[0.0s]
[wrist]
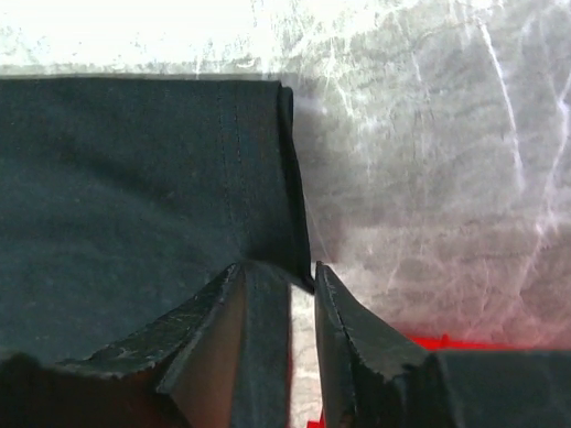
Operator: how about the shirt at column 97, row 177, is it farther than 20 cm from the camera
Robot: no
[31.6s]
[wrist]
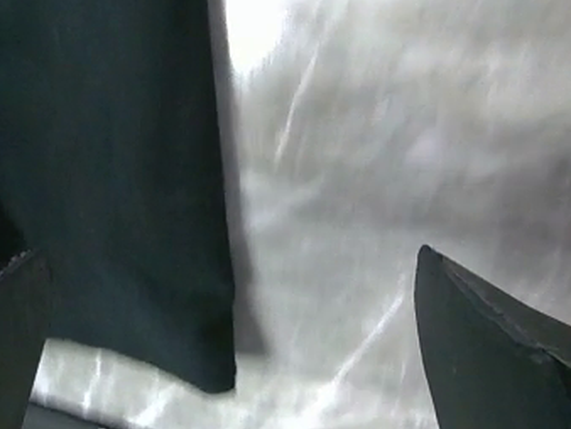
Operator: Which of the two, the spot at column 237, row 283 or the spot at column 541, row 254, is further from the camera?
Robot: the spot at column 237, row 283
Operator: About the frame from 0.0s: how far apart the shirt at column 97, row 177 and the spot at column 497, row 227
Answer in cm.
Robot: around 15.2 cm
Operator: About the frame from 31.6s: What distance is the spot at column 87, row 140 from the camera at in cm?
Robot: around 19.1 cm
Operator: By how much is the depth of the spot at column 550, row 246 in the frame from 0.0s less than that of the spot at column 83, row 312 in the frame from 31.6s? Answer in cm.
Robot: 7.2 cm
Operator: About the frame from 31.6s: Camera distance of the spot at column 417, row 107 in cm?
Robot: around 16.1 cm
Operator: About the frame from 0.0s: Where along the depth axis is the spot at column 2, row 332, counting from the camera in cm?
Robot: around 23.2 cm
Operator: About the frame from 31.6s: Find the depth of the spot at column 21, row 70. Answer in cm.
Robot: around 18.9 cm
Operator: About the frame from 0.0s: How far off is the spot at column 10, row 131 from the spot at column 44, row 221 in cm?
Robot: around 3.9 cm
